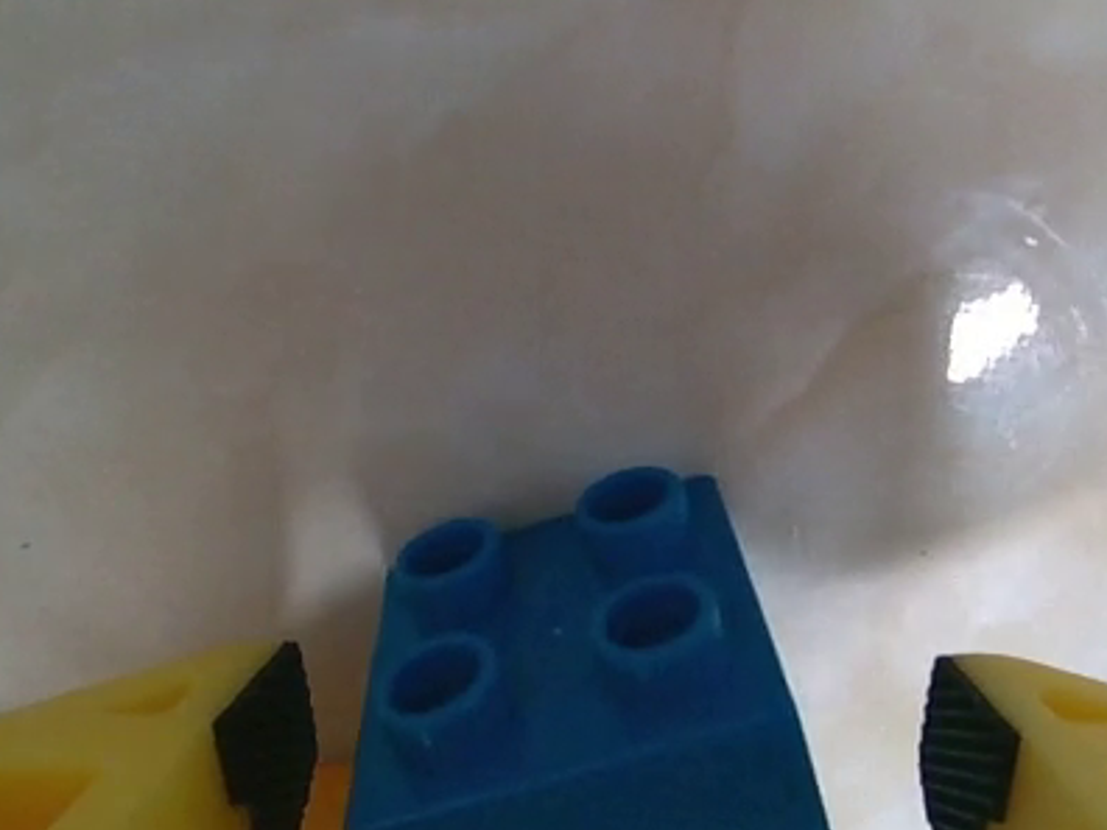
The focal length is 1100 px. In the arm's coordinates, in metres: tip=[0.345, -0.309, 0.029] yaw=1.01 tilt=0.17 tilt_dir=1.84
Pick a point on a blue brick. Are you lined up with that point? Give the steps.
Blue brick: pixel (574, 727)
Spot straight below the gripper: (619, 704)
Error right in the image ≈ -0.005 m
Error up in the image ≈ 0.010 m (measured in the arm's xy plane; from this camera angle, the point appears below the landing spot)
Image right, in the arm's axes = (cos(yaw), sin(yaw)) = (cos(1.01), sin(1.01)) = (0.532, 0.847)
Image up, in the arm's axes = (-sin(yaw), cos(yaw)) = (-0.847, 0.532)
Move = error right × image right + error up × image up = -0.005 × (0.532, 0.847) + 0.010 × (-0.847, 0.532) = (-0.011, 0.001) m
Target = tip + move = (0.345, -0.309) + (-0.011, 0.001) = (0.334, -0.308) m
Length of the move = √((-0.011)² + 0.001²) = 0.011 m
Lined up (within 0.02 m)? 0.011 < 0.02, so yes
